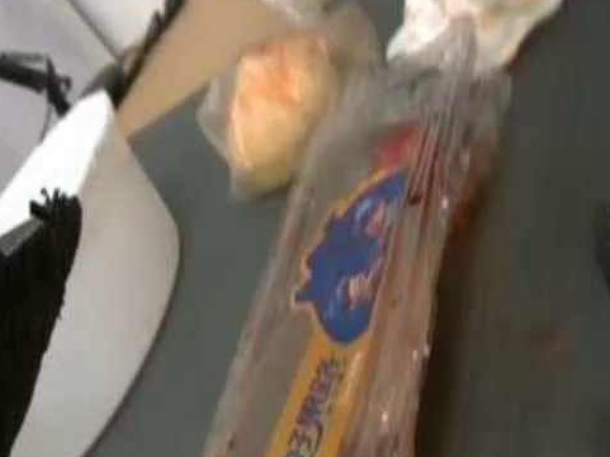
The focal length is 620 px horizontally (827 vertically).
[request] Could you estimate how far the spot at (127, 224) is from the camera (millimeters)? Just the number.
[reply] 388
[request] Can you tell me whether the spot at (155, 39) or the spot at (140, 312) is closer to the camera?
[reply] spot at (140, 312)
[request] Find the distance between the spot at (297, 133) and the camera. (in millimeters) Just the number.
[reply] 359
